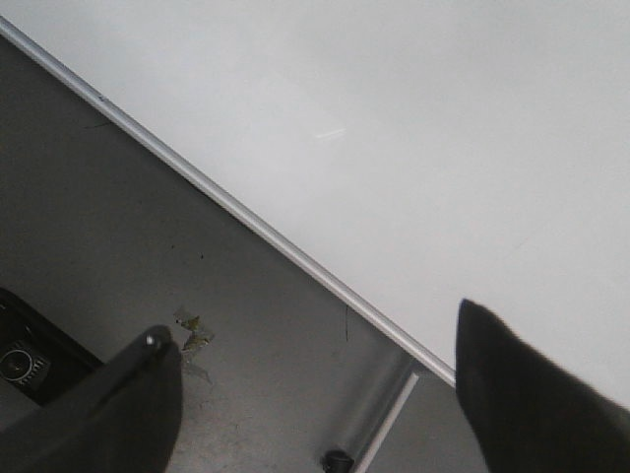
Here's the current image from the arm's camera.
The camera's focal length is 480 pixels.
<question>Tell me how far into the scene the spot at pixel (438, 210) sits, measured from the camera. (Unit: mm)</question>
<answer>371</answer>
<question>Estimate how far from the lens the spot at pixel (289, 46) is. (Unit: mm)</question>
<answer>347</answer>
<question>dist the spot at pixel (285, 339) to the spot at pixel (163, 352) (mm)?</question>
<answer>1019</answer>
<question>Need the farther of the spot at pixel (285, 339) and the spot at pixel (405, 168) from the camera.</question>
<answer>spot at pixel (285, 339)</answer>
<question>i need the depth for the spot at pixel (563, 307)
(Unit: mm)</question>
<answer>375</answer>
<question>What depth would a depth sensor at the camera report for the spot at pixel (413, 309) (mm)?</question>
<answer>434</answer>
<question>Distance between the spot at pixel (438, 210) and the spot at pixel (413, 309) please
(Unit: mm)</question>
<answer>107</answer>
